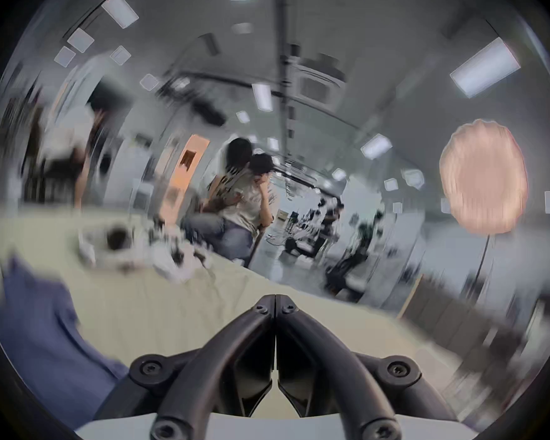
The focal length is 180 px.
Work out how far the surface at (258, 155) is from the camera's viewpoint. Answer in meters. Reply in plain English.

I'd estimate 1.4 m.

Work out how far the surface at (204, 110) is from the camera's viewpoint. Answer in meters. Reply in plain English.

I'd estimate 5.8 m.

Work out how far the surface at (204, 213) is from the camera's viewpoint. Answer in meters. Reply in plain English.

I'd estimate 1.3 m.

